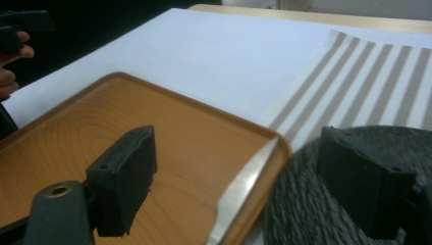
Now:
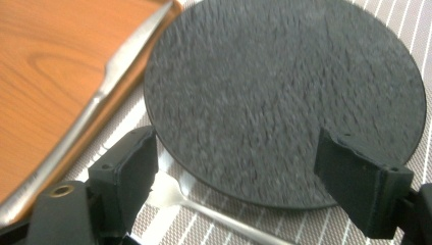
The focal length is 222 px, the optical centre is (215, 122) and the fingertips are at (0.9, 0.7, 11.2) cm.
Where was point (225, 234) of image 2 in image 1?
out of view
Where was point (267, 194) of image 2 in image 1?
out of view
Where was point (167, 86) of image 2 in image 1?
out of view
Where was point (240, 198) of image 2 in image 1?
out of view
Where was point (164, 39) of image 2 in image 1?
[279, 187]
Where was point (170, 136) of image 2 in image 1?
out of view
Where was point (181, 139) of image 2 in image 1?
out of view
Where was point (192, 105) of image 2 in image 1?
out of view
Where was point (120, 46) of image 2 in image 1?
[230, 183]
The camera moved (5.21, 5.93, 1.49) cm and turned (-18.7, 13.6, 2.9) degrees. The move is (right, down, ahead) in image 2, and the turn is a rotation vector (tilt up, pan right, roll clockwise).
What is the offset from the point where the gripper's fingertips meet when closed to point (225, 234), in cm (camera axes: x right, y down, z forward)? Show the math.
Match in image 1: out of view, so can't triangulate
Depth by eye ≈ 14.4 cm
Right of the camera = (x - centre x) × depth / focal length = (225 - 215) × 14.4 / 222 = 0.6 cm
Down from the camera = (y - centre y) × depth / focal length = (234 - 122) × 14.4 / 222 = 7.3 cm
From the fingertips = (right, down, depth) - fingertips = (0.6, 7.3, 14.4) - (0.9, 0.7, 11.2) = (-0.3, 6.6, 3.2) cm
Would the fingertips close on that exact spot? no
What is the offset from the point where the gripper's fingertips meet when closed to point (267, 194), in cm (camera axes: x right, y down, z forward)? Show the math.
Match in image 1: out of view, so can't triangulate
Depth by eye ≈ 13.3 cm
Right of the camera = (x - centre x) × depth / focal length = (267 - 215) × 13.3 / 222 = 3.1 cm
Down from the camera = (y - centre y) × depth / focal length = (194 - 122) × 13.3 / 222 = 4.3 cm
From the fingertips = (right, down, depth) - fingertips = (3.1, 4.3, 13.3) - (0.9, 0.7, 11.2) = (2.2, 3.6, 2.1) cm
Would the fingertips close on that exact spot? no
